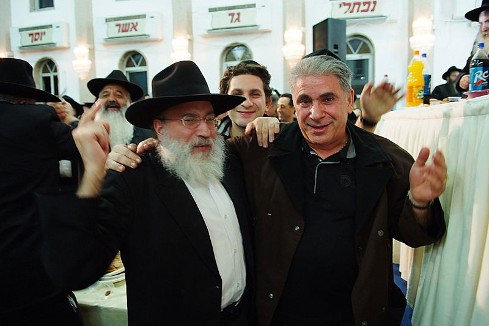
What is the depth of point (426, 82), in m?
2.14
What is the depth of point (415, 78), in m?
1.95
